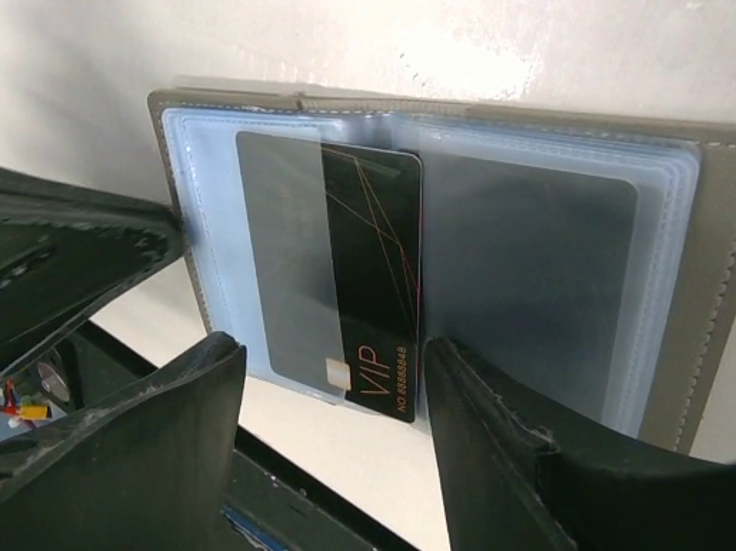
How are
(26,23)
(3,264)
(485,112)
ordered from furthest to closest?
(26,23) > (3,264) > (485,112)

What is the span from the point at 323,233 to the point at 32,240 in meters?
0.080

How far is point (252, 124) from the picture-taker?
0.477 feet

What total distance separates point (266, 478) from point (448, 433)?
6.57 inches

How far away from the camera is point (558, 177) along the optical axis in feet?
0.376

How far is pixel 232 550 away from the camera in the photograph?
12.79 inches

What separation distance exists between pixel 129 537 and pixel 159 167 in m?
0.148

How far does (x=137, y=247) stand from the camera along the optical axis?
16.3cm

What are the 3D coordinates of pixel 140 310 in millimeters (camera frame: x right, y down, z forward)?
(-104, 16, 251)

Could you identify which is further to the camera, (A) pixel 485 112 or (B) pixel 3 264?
(B) pixel 3 264

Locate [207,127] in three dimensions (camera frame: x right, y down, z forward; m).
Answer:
(-0.044, -0.041, 0.153)

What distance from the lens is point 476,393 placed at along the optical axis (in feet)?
0.333

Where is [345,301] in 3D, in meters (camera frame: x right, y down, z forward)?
(-0.007, 0.007, 0.158)

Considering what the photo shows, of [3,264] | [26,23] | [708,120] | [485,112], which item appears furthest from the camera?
[26,23]

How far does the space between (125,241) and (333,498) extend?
146mm

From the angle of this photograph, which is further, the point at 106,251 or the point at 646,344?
the point at 106,251

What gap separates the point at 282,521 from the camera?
27.7cm

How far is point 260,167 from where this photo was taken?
15.0cm

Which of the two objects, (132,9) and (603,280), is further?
(132,9)

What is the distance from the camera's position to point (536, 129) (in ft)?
0.385

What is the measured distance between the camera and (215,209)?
0.549ft

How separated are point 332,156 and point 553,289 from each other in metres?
0.060
